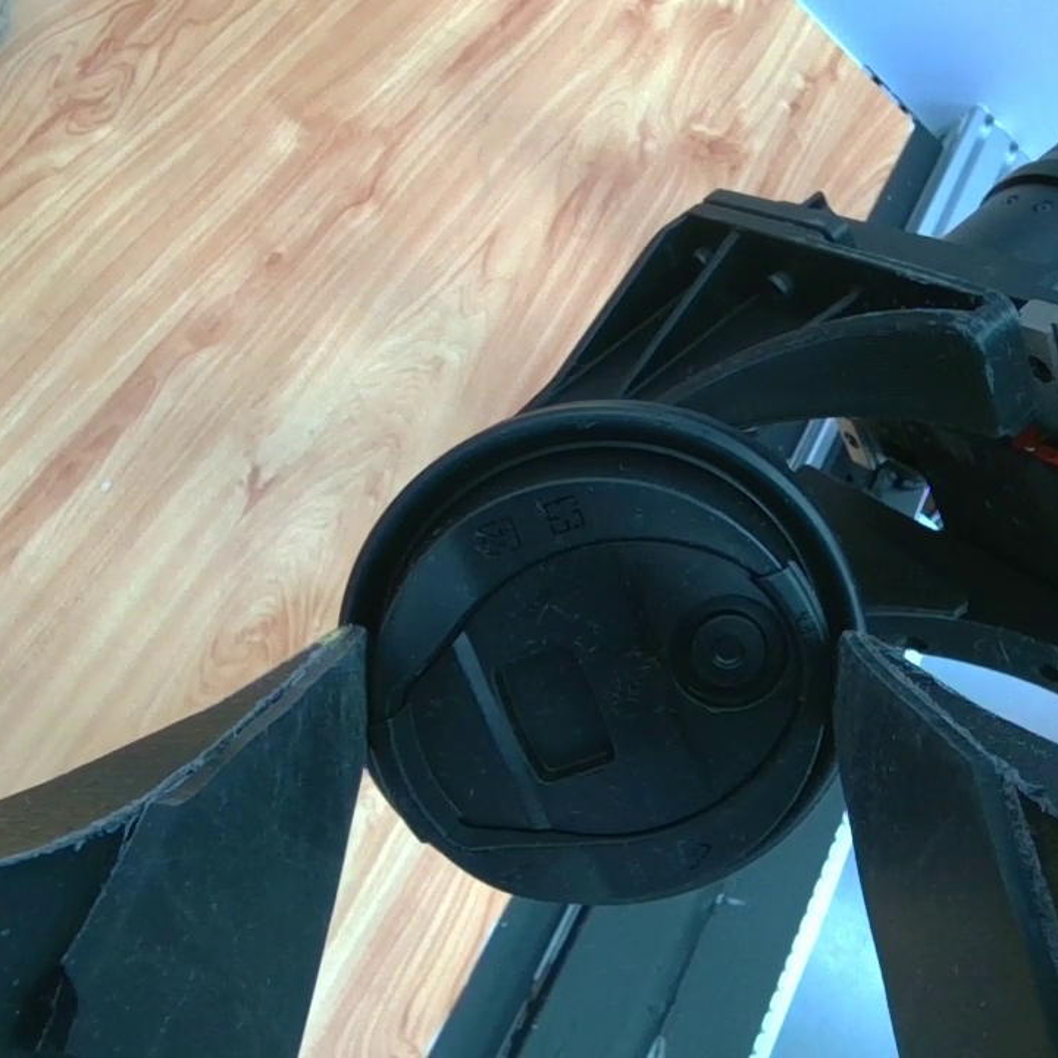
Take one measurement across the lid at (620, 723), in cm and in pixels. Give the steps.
Actual span ~ 8.2 cm
Endpoints: (559, 409), (654, 898)
Span in the image = sqrt((654 - 559)**2 + (898 - 409)**2) = 498 px
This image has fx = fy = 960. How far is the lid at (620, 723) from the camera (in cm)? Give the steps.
Distance = focal length * actual span / span in the image = 960 * 8.2 / 498 = 15.8 cm
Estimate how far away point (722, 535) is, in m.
0.14
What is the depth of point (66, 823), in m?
0.07
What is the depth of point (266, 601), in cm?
42.2
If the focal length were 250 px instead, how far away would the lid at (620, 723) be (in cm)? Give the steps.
Distance = focal length * actual span / span in the image = 250 * 8.2 / 498 = 4.1 cm
